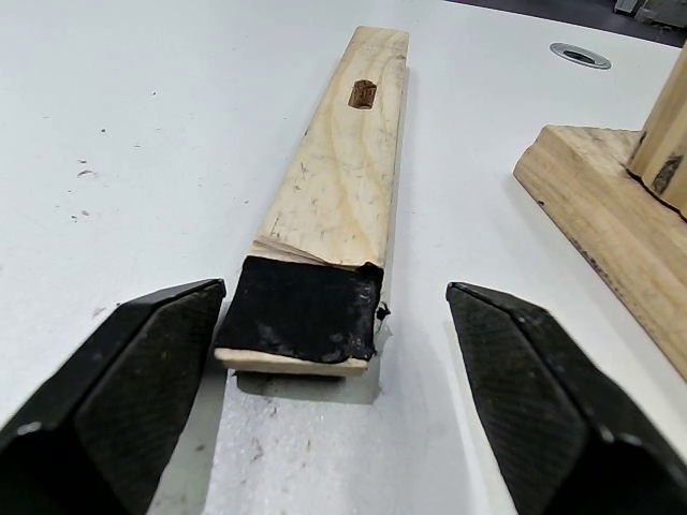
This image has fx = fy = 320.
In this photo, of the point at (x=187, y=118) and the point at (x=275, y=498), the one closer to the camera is the point at (x=275, y=498).
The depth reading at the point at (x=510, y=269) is 13 cm.
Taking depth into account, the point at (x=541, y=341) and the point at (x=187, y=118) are 18 cm apart.
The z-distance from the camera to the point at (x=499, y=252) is 13 cm.
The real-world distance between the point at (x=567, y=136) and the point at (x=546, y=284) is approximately 7 cm.
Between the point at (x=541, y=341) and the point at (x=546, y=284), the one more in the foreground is the point at (x=541, y=341).
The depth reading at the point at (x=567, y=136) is 14 cm.
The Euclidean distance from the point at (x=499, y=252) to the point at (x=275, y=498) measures 11 cm.
